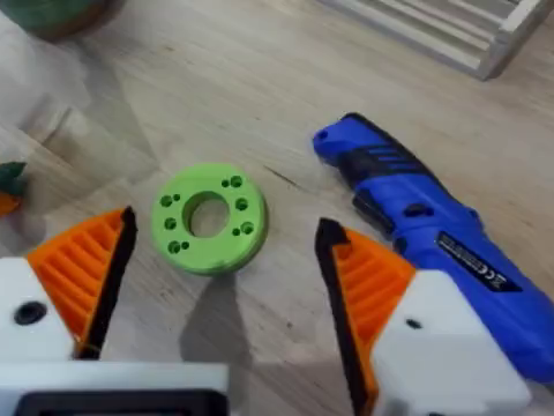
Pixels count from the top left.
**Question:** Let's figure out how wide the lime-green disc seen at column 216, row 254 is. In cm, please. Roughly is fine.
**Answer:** About 9 cm across.

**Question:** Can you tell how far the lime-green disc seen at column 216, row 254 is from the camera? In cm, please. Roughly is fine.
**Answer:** I'd estimate 31 cm.

